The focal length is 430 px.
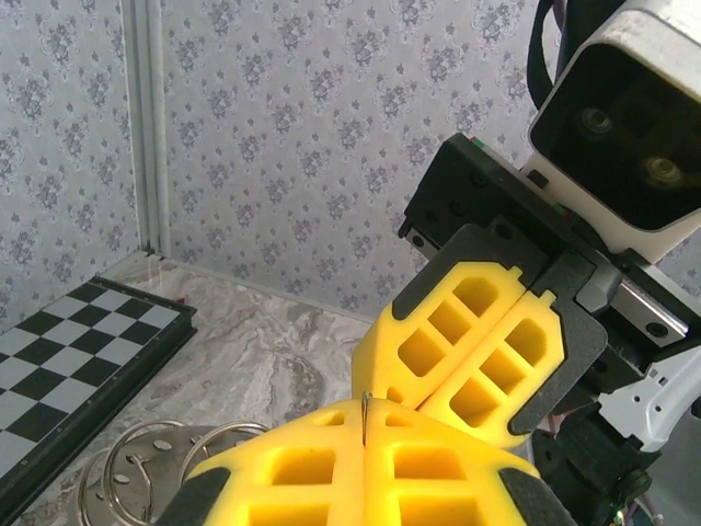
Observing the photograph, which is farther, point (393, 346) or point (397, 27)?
point (397, 27)

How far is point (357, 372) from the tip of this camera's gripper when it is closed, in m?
0.04

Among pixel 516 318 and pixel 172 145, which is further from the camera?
pixel 172 145

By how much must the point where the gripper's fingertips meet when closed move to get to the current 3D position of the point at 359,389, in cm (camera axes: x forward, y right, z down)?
(3.1, 0.0, 0.1)

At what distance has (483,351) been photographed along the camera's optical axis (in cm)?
11.8

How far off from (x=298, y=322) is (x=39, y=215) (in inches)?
16.26

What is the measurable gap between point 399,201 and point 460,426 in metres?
0.64

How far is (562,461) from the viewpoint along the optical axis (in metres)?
0.49

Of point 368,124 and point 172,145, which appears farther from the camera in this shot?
point 172,145

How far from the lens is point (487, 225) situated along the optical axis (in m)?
0.15

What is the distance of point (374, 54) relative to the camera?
25.19 inches

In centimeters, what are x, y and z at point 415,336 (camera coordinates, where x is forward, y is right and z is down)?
(12.1, 1.7, 2.1)

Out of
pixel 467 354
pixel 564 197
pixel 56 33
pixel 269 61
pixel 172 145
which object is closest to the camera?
pixel 467 354

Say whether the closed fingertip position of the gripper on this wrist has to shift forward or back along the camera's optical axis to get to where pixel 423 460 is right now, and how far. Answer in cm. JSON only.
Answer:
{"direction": "back", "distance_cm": 2.1}

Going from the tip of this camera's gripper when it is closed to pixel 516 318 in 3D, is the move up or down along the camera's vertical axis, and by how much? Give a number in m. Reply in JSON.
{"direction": "up", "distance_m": 0.020}

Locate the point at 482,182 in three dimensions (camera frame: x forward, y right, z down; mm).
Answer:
(142, 42, -27)

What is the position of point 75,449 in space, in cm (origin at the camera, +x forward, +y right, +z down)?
(45.9, -30.3, 20.1)

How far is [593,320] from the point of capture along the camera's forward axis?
0.12 meters

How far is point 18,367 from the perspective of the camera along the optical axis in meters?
0.50

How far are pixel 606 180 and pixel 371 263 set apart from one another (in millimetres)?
693

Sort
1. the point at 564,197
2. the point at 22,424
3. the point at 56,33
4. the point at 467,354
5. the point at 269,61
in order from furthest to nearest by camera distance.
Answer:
1. the point at 269,61
2. the point at 56,33
3. the point at 22,424
4. the point at 564,197
5. the point at 467,354

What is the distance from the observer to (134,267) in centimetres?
79.0

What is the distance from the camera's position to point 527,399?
0.375 ft

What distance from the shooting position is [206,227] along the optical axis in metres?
0.85

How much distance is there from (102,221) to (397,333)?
2.546 feet

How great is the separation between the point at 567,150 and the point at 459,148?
3.8cm

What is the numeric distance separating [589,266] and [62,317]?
65.4cm
